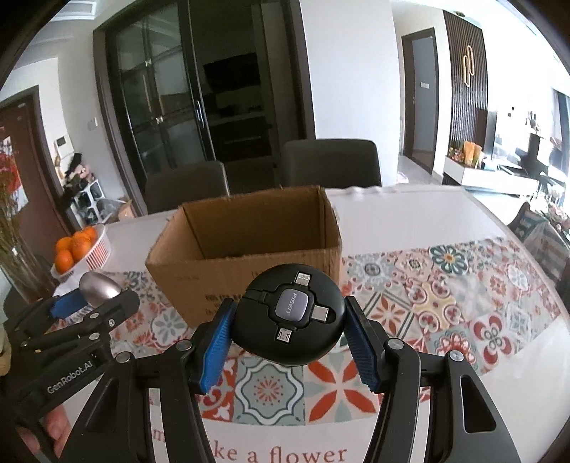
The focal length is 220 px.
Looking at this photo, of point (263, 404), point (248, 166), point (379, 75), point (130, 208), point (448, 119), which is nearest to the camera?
point (263, 404)

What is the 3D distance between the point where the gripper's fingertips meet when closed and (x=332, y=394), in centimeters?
18.5

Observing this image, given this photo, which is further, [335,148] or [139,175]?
[139,175]

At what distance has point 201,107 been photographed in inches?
47.47

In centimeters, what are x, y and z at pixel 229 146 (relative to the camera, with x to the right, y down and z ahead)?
(-90.0, -151.4, 305.8)

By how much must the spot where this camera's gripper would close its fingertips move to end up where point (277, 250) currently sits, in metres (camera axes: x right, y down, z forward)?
(-0.020, -0.028, 0.264)

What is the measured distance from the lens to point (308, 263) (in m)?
0.214

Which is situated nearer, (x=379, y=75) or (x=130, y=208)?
(x=379, y=75)

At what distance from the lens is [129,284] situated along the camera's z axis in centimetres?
41.5

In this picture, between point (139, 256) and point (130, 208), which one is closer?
point (139, 256)

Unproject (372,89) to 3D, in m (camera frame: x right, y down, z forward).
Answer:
(0.536, -0.986, 1.057)

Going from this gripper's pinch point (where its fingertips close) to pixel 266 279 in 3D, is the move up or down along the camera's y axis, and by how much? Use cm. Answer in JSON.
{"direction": "up", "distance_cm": 2.0}

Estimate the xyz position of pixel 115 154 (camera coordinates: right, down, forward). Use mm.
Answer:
(-1387, -730, 1241)

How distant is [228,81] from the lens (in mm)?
2462

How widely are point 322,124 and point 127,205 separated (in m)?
1.649

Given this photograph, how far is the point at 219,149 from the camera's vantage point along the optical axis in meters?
3.072

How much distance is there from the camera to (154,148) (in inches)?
54.19

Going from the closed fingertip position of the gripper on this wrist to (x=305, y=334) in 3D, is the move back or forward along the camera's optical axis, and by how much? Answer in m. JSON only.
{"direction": "back", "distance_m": 0.038}

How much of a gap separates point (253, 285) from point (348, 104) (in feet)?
4.671

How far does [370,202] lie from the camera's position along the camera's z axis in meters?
0.562

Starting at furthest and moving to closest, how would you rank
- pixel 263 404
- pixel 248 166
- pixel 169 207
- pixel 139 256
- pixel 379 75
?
pixel 248 166, pixel 379 75, pixel 169 207, pixel 139 256, pixel 263 404

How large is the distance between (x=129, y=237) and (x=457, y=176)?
2.798 meters

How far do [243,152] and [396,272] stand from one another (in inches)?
128.47

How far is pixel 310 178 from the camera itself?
2.557 feet

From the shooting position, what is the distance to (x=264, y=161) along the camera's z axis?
10.280 feet

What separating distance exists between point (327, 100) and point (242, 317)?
1403mm

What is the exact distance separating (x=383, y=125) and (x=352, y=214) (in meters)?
1.114
